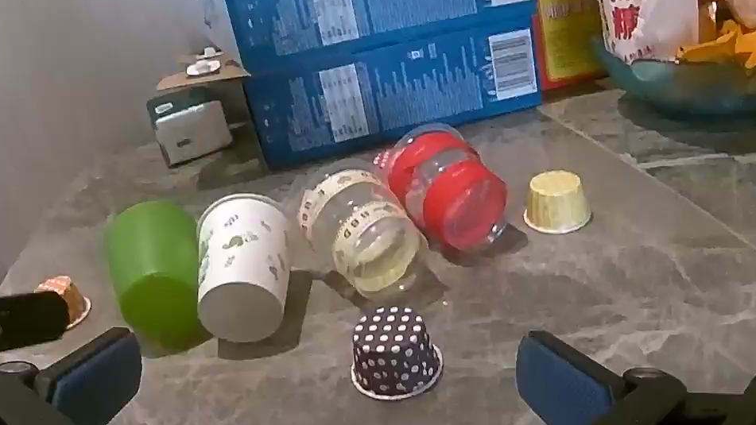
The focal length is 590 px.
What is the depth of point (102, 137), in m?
0.809
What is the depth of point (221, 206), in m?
0.387
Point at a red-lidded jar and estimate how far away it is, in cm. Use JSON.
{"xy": [448, 185], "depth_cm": 37.4}
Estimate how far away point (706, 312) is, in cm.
27.3
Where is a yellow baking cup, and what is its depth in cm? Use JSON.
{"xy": [558, 202], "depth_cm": 37.8}
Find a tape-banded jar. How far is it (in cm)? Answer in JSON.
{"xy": [360, 224], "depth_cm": 34.8}
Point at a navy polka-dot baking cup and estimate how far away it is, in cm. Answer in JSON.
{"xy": [397, 351], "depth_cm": 28.0}
